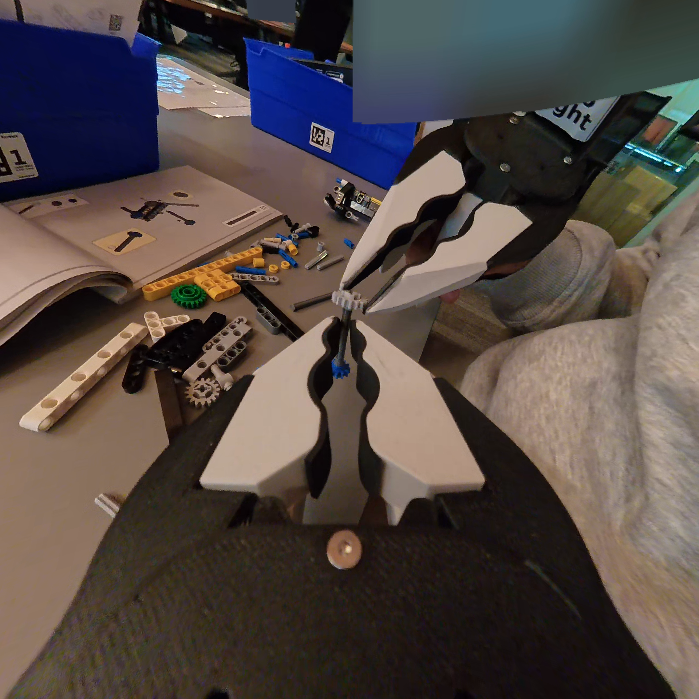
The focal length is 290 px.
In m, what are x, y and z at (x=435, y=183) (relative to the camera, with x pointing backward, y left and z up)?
(-0.158, -0.046, 0.089)

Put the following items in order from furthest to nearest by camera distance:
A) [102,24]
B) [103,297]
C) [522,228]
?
[102,24]
[103,297]
[522,228]

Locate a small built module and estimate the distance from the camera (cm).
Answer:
(350, 202), 37.3 cm

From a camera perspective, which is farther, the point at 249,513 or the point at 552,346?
the point at 552,346

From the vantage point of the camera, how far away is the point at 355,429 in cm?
17.9

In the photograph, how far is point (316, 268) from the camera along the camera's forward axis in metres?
0.28

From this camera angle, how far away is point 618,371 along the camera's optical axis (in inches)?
6.17

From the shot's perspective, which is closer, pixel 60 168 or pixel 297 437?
pixel 297 437

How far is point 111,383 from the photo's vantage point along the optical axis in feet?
0.51

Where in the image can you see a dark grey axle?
(344, 340)

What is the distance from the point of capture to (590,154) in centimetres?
157.8

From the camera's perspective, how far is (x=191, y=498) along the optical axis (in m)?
0.06

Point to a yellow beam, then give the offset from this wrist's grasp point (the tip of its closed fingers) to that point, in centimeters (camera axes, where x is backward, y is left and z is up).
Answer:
(200,272), offset (-6.7, 11.1, 4.3)

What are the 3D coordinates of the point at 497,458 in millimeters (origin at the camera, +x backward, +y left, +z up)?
(-70, -35, -26)

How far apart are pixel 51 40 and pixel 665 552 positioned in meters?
0.42

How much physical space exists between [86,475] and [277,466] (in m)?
0.12

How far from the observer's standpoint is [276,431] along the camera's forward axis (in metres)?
0.08

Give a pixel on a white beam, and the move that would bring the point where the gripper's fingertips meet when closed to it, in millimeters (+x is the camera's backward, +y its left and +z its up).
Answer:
[81, 376], offset (4, 136, -28)

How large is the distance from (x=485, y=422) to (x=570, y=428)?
8.9 cm

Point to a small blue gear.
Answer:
(340, 368)

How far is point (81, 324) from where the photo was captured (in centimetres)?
17.3

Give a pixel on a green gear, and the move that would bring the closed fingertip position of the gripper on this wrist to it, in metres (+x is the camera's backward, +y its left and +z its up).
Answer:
(188, 295), offset (-0.049, 0.111, 0.022)

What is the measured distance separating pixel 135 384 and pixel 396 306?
0.465 ft
